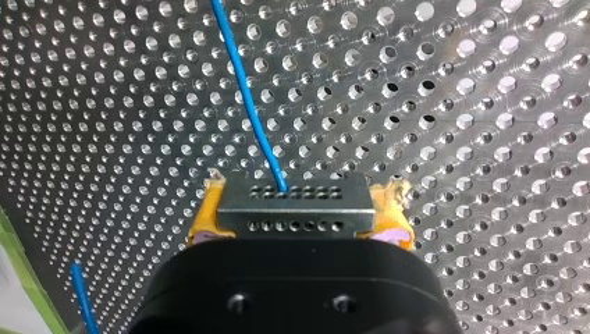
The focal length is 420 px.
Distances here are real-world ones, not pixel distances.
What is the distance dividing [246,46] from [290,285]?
0.703 ft

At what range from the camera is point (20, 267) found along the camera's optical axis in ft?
1.766

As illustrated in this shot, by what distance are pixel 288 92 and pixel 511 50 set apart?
0.415ft

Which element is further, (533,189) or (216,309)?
(533,189)

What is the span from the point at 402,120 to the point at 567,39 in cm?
8.8

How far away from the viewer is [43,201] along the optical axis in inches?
17.27

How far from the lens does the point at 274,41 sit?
25.4 cm

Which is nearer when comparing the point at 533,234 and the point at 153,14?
the point at 533,234

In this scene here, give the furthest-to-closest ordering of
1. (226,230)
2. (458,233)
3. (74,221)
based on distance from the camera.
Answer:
(74,221) → (458,233) → (226,230)

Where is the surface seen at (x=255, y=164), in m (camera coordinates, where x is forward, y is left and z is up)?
(0.307, 0.028, 0.005)

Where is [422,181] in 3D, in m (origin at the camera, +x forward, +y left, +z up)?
(0.263, -0.081, -0.006)

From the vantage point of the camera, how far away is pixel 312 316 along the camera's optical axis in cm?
7.0

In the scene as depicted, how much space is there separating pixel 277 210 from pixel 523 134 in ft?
0.573

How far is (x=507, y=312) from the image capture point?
0.286m

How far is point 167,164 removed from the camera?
1.122ft

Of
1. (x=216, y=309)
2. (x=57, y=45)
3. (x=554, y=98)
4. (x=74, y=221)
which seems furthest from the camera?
(x=74, y=221)

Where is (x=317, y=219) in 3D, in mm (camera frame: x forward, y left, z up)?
(115, -7, -13)

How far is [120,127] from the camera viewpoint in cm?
34.6

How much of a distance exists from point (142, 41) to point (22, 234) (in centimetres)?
33.6

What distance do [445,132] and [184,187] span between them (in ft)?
0.691

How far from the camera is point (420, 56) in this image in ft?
0.744

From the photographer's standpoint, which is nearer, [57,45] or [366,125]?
[366,125]

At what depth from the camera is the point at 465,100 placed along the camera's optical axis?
229 mm
